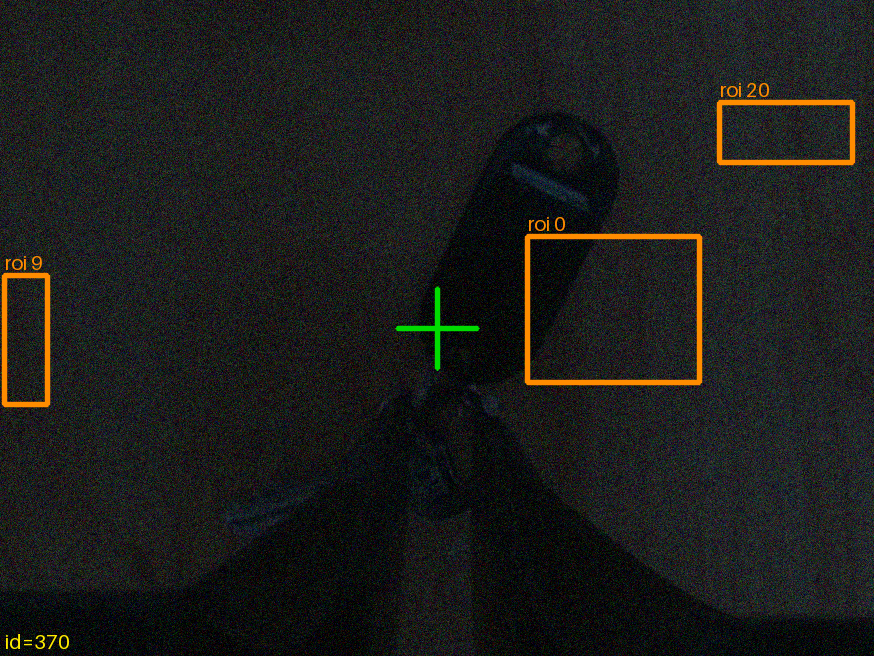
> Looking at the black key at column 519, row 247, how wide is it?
Approx. 2.3 cm
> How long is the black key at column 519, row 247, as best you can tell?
Approx. 4.9 cm
